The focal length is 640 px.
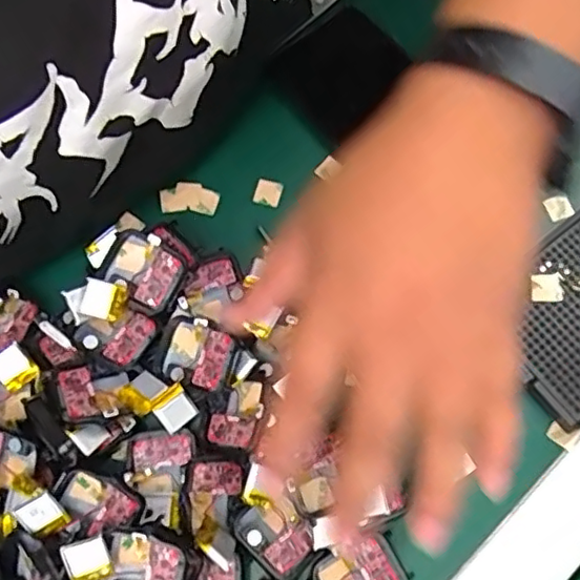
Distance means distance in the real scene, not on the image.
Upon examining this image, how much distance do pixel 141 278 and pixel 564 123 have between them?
22.4 centimetres

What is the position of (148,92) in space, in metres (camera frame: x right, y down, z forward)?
(-0.063, -0.089, 0.292)

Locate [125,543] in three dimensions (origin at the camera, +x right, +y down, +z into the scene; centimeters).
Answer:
(-7.9, 12.3, 30.8)

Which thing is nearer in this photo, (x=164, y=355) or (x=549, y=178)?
(x=549, y=178)

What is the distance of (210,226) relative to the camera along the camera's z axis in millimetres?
392

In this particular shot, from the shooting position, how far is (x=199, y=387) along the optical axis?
0.34 metres

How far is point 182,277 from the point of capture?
0.35 meters

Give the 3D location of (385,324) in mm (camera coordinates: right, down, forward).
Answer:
(34, 12, 229)

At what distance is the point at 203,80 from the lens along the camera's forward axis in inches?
12.04

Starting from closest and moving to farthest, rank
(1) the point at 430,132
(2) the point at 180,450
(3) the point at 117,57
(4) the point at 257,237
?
1. (1) the point at 430,132
2. (3) the point at 117,57
3. (2) the point at 180,450
4. (4) the point at 257,237

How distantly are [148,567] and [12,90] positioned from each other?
0.713 feet

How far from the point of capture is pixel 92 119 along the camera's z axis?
281 mm

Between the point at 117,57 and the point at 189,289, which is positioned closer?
the point at 117,57

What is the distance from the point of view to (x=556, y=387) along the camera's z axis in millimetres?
341

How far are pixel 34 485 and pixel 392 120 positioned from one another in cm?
24.4

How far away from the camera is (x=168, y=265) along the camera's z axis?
35.0cm

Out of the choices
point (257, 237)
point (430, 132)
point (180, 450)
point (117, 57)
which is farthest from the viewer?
point (257, 237)

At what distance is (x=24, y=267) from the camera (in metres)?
0.36

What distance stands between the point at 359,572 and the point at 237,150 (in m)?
0.25

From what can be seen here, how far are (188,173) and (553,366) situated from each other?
0.24 metres

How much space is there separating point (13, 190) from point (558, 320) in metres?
0.29

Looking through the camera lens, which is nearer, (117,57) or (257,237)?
(117,57)

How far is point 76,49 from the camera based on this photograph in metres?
0.25
